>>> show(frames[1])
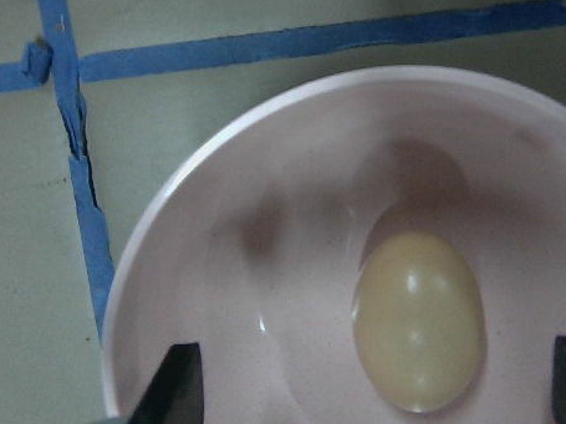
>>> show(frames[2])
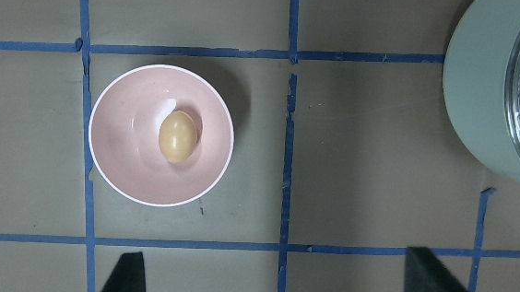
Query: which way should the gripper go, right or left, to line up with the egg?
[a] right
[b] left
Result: [b] left
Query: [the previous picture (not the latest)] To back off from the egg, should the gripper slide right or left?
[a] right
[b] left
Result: [b] left
